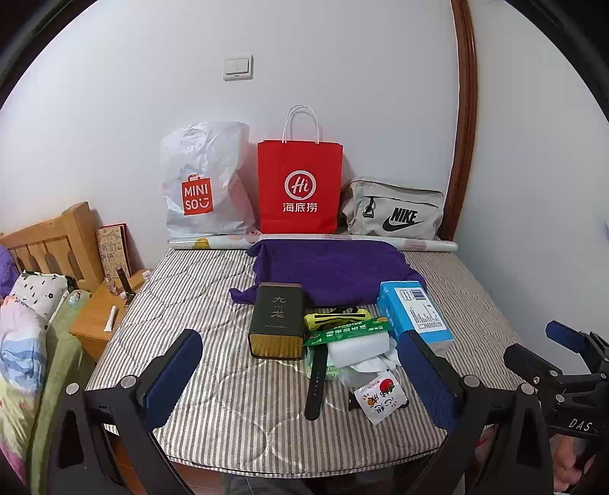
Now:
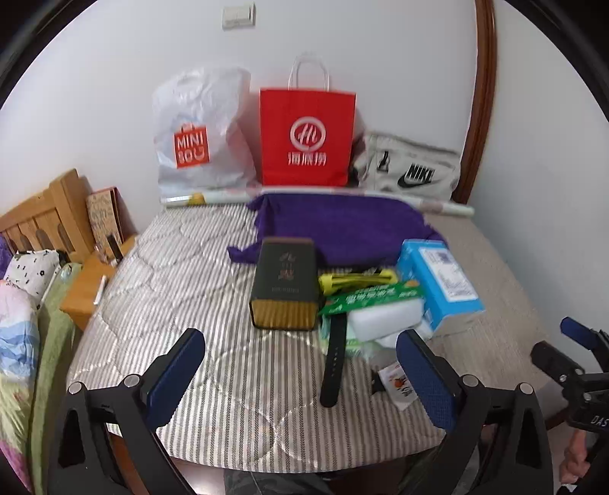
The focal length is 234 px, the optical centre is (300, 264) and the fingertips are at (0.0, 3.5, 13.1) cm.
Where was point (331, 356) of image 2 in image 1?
[313, 379]
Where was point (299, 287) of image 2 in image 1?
[288, 324]
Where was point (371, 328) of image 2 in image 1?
[346, 356]
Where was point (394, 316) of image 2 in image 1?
[365, 347]
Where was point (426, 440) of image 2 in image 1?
[397, 450]
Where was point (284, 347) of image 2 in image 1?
[276, 372]
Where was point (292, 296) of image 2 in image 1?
[282, 331]
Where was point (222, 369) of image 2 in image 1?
[224, 388]
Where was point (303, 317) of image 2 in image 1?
[293, 348]
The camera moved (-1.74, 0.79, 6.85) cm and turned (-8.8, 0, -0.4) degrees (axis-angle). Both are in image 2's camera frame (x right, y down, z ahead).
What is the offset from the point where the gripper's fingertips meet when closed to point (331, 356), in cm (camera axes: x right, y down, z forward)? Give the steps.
Same point in image 1: (313, 379)
Lens distortion: small
Without the rotation = (313, 379) rotated by (8.8, 0, 0.4) degrees = (312, 337)
Disparity in x = 312 - 331 = -19 px
Pixels from centre = 312 - 300 = 12 px
Depth = (focal length * move right - pixels from centre * move ahead) / disparity = (234 * (-1.74) - 12 * 6.85) / (-19) = (-407.16 - 82.2) / (-19) = -489.36 / (-19) = 25.8 cm
Right of the camera: about 3.5 cm
Down from the camera: about 10.8 cm
From the fingertips = (right, down, depth) - fingertips = (3.5, 10.8, 25.8) - (0.0, 3.5, 13.1) = (3.5, 7.3, 12.7) cm
Would the fingertips close on that exact spot? no
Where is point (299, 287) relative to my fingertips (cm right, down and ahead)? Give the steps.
Same point in image 1: (288, 324)
Lens distortion: too large to triangulate
Depth by eye: about 27.0 cm
Right of the camera = (x - centre x) * depth / focal length = (299 - 300) * 27.0 / 234 = -0.1 cm
Down from the camera = (y - centre y) * depth / focal length = (287 - 264) * 27.0 / 234 = 2.7 cm
From the fingertips = (right, down, depth) - fingertips = (-0.1, 2.7, 27.0) - (0.0, 3.5, 13.1) = (-0.1, -0.8, 13.9) cm
Would the fingertips close on that exact spot? no
